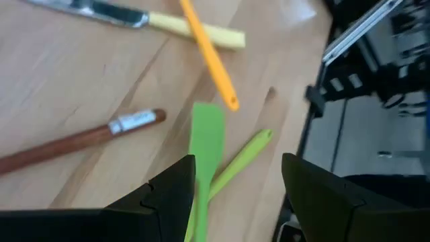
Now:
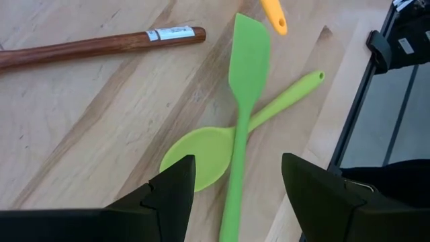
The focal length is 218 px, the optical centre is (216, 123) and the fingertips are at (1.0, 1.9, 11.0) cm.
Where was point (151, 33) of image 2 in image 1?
[114, 126]
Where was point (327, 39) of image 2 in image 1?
[273, 98]
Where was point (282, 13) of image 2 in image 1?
[233, 91]
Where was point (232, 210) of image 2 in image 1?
out of view
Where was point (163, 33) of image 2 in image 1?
[126, 123]
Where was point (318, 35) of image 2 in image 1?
[265, 97]
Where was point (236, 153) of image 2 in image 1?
[199, 224]
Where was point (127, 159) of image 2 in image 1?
out of view
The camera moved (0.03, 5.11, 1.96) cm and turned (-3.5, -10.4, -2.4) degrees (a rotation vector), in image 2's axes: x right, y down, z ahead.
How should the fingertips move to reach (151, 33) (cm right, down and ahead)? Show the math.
Match in image 1: (114, 126)
Lens distortion: small
With the camera's turn undone = (114, 126) rotated by (3.5, 10.4, 2.4) degrees = (159, 110)
Parallax in y = 110 - 33 = 77 px
Pixels from centre = 110 - 123 = -13 px
Depth = (focal length * move down - pixels from centre * move ahead) / parallax = (218 * 5.11 - (-13) * 1.96) / 77 = (1113.98 - (-25.48)) / 77 = 1139.46 / 77 = 14.8 cm
Right of the camera = (x - centre x) * depth / focal length = (151 - 216) * 14.8 / 218 = -4.4 cm
Down from the camera = (y - centre y) * depth / focal length = (33 - 123) * 14.8 / 218 = -6.1 cm
Offset = (right, down, depth) - fingertips = (-4.4, -6.1, 14.8) - (1.0, 1.9, 11.0) = (-5.4, -8.0, 3.8) cm
Would the fingertips close on that exact spot? no
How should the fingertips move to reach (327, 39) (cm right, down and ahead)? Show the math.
Match in image 1: (273, 98)
Lens distortion: small
With the camera's turn undone = (273, 98) rotated by (3.5, 10.4, 2.4) degrees = (320, 86)
Parallax in y = 86 - 39 = 47 px
Pixels from centre = 86 - 123 = -37 px
Depth = (focal length * move down - pixels from centre * move ahead) / parallax = (218 * 5.11 - (-37) * 1.96) / 47 = (1113.98 - (-72.52)) / 47 = 1186.5 / 47 = 25.2 cm
Right of the camera ~ 13.0 cm
Down from the camera ~ -9.8 cm
Offset = (right, down, depth) - fingertips = (13.0, -9.8, 25.2) - (1.0, 1.9, 11.0) = (12.0, -11.7, 14.2) cm
Would the fingertips close on that exact spot? no
